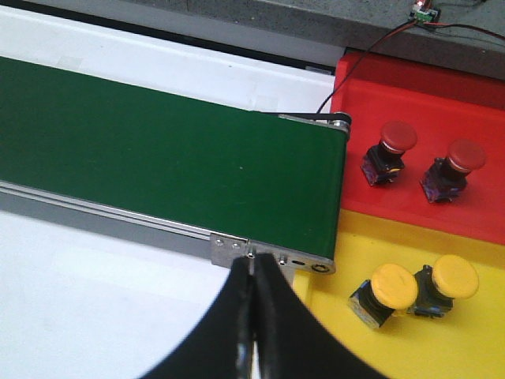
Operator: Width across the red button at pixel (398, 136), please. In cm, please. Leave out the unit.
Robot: 3.7
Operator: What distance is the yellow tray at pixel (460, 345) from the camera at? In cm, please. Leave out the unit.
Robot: 36.9
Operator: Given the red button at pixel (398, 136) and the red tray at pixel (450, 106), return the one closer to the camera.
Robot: red button
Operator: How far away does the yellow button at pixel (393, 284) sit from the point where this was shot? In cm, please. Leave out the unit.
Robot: 32.0
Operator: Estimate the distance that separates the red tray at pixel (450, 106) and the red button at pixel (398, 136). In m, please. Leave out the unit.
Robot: 0.191
